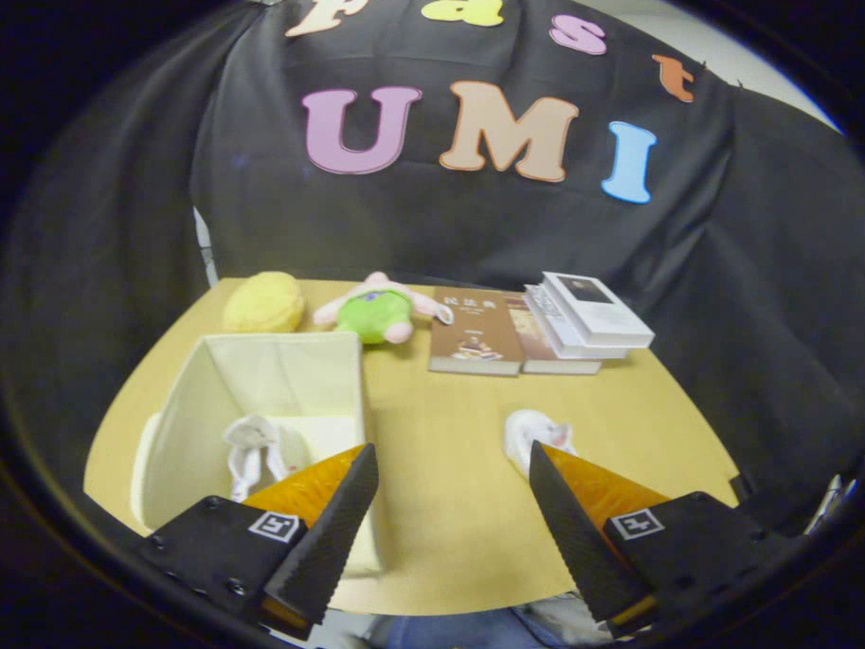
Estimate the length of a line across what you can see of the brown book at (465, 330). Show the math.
Actual span ~ 16.3 cm
Endpoints: (431, 328), (515, 333)
Span in pixels = sqrt((515 - 431)**2 + (333 - 328)**2) = 84 px
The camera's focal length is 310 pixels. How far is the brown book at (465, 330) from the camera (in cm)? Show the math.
Distance = focal length * actual span / span in pixels = 310 * 16.3 / 84 = 60.2 cm
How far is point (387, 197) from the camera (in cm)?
73.5
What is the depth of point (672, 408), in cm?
49.5
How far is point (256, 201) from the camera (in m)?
0.658
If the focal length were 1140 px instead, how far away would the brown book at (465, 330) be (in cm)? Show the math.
Distance = focal length * actual span / span in pixels = 1140 * 16.3 / 84 = 221.2 cm
